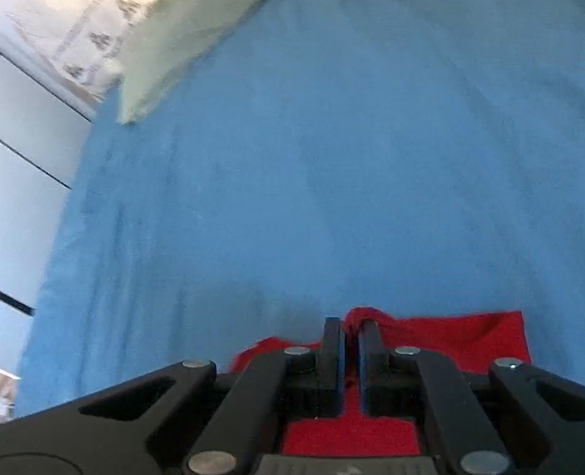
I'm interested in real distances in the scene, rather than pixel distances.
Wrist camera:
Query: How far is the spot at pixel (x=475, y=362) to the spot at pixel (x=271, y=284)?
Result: Around 8.0 inches, point to point.
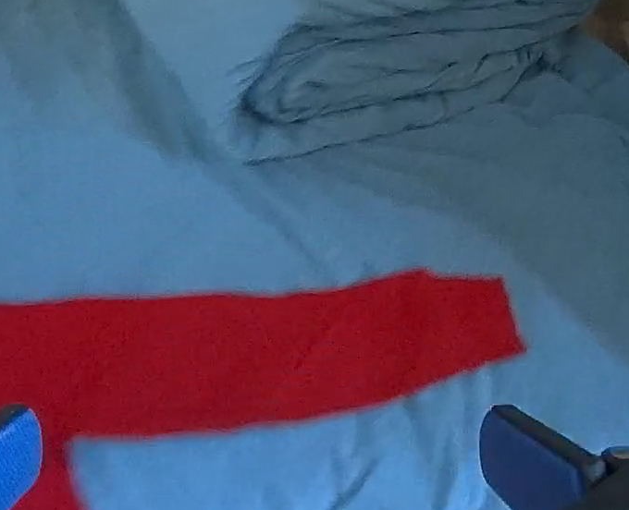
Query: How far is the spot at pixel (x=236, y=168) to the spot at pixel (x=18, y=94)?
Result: Around 14.3 inches, point to point.
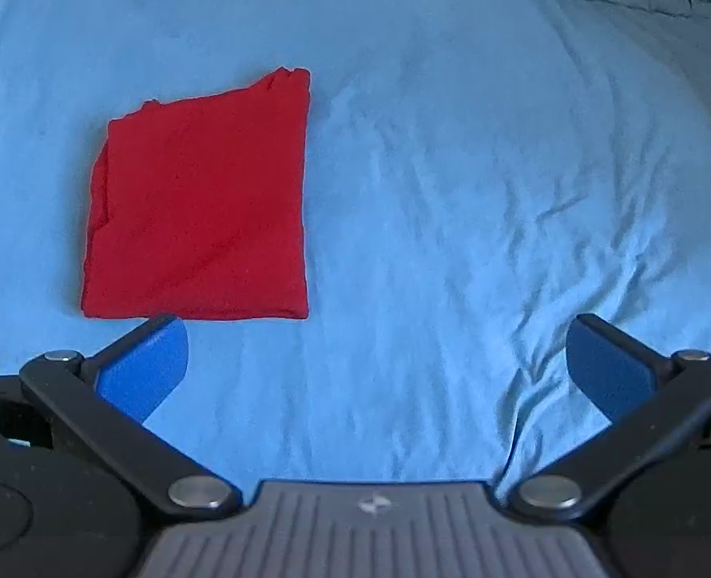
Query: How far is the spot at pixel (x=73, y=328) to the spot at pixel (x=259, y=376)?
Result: Around 7.9 inches, point to point.
